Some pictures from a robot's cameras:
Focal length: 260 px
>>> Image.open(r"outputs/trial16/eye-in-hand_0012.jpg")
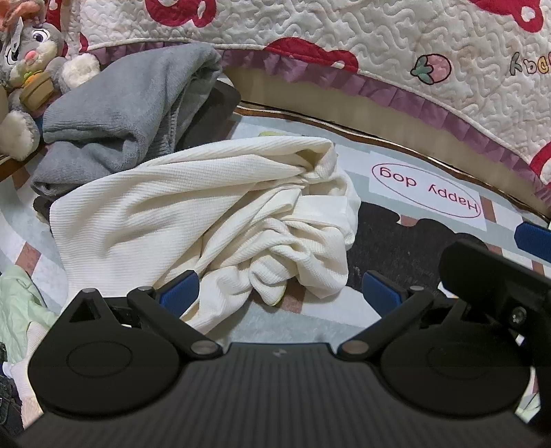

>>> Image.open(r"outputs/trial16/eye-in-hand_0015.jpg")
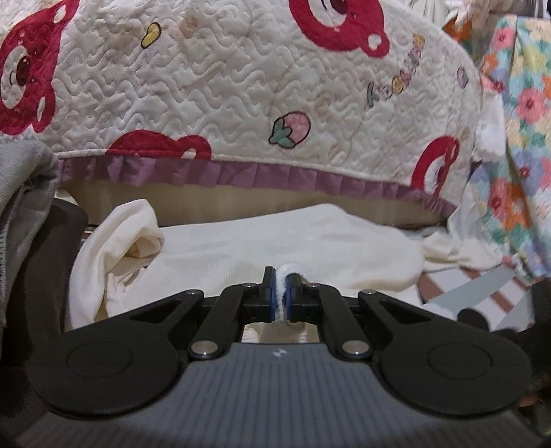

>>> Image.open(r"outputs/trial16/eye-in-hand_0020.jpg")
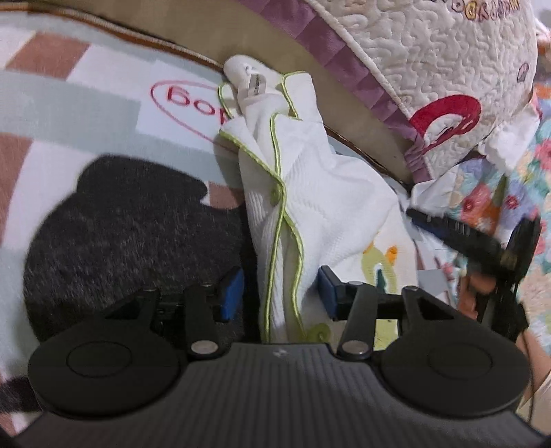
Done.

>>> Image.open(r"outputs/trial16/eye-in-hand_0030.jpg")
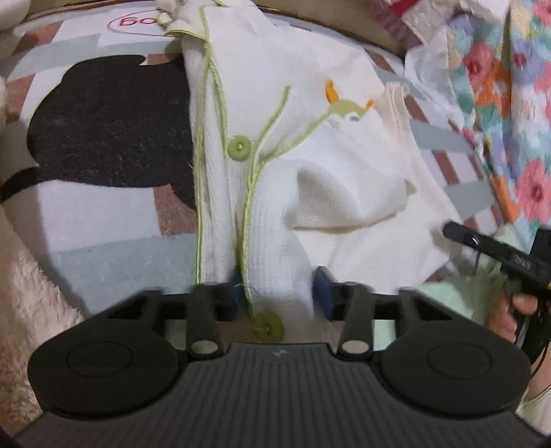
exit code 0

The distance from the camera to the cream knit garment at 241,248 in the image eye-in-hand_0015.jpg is 0.360 meters.
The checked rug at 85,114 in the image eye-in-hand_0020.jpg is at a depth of 0.133 meters.
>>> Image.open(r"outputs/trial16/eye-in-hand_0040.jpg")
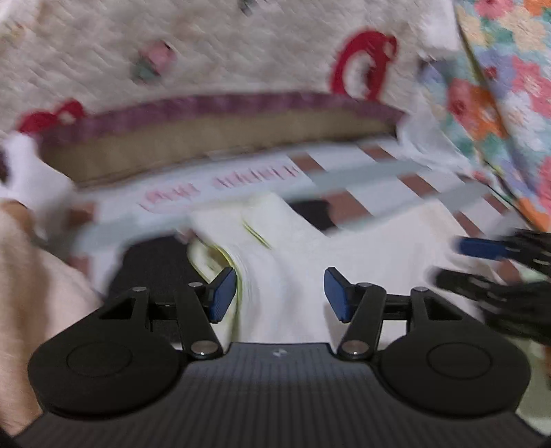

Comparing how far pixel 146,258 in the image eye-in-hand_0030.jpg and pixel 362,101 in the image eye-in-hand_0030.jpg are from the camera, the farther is pixel 362,101 in the image eye-in-hand_0030.jpg.
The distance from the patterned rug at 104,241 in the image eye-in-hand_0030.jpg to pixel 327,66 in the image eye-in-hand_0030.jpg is 0.281 meters.
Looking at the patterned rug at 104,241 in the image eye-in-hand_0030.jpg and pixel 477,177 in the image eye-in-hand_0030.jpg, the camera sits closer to the patterned rug at 104,241 in the image eye-in-hand_0030.jpg.
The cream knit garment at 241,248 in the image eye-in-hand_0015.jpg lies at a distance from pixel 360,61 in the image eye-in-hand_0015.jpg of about 0.404 meters.
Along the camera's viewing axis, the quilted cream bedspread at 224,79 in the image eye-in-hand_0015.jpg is 0.359 meters out.
